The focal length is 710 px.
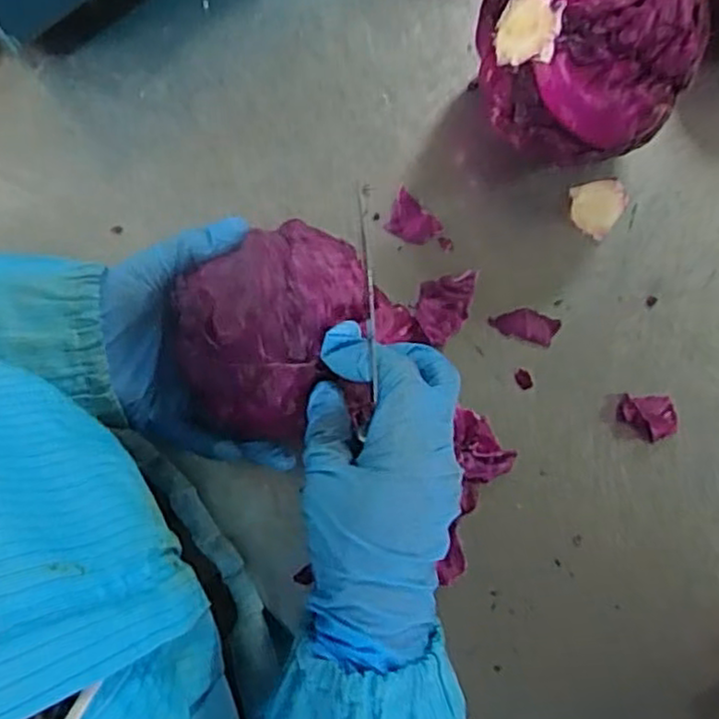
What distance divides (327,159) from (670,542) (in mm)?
329

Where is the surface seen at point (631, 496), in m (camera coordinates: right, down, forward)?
(0.169, 0.085, 0.439)

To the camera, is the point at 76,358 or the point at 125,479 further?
the point at 76,358

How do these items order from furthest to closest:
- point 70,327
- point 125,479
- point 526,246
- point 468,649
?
point 526,246, point 468,649, point 70,327, point 125,479

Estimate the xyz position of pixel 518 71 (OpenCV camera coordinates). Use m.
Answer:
(0.089, -0.161, 0.396)

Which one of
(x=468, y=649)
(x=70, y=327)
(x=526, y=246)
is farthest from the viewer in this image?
(x=526, y=246)

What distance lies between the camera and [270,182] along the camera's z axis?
47.6 cm

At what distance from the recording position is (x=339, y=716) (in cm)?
28.1

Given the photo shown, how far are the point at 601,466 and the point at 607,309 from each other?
0.10 metres

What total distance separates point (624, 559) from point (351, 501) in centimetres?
22.2

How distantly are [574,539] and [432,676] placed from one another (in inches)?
6.70

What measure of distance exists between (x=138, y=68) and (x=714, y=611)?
519 mm

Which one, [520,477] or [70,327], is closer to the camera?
[70,327]

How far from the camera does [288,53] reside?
498mm

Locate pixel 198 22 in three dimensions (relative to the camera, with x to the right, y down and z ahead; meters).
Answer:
(-0.115, -0.240, 0.505)

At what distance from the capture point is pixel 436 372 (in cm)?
32.9

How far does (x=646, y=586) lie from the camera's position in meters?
0.43

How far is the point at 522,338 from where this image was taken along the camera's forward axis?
46.0cm

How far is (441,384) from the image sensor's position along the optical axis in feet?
1.07

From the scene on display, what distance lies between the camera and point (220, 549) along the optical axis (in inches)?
15.93

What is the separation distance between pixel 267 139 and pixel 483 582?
1.054 ft

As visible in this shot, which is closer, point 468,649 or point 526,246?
point 468,649

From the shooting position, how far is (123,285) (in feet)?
1.18
